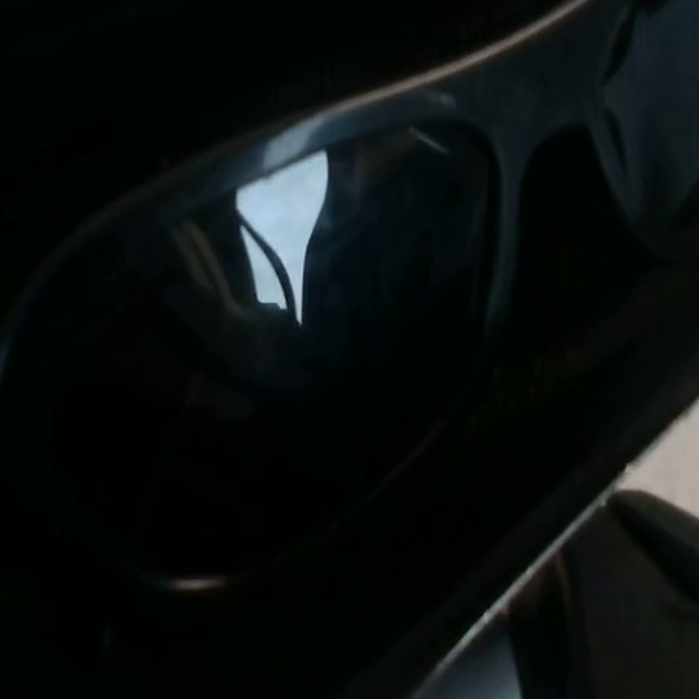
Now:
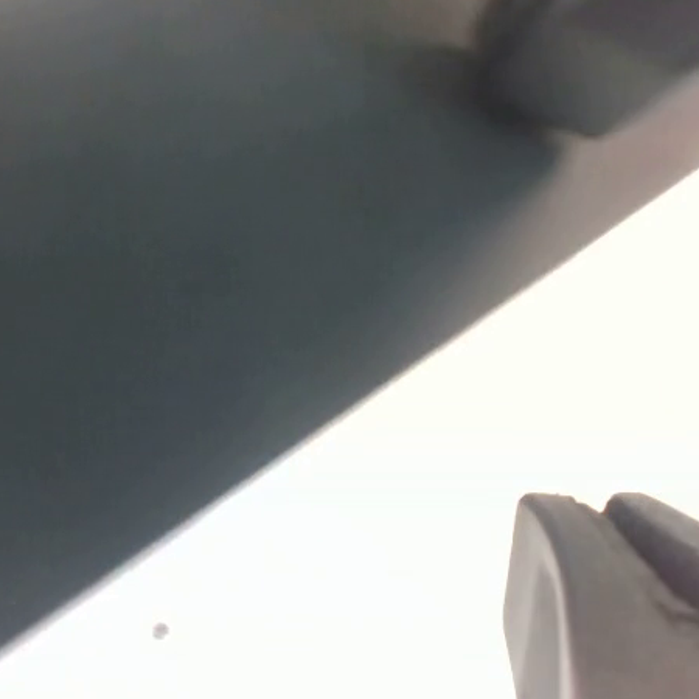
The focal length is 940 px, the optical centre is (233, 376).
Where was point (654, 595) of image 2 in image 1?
on the gripper
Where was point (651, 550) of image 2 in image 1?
on the gripper
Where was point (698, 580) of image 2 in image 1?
on the gripper
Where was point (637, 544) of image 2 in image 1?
on the gripper
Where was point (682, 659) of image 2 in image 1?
on the gripper
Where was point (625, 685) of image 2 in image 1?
on the gripper
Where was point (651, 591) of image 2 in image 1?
on the gripper
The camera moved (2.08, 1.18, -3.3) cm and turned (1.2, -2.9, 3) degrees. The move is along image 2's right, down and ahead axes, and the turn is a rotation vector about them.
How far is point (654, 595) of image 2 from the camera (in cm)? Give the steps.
In image 1: it moves with the camera, so can't triangulate
Estimated depth ~ 8.5 cm
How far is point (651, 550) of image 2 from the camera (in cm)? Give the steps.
In image 1: it moves with the camera, so can't triangulate
Estimated depth ~ 9.4 cm
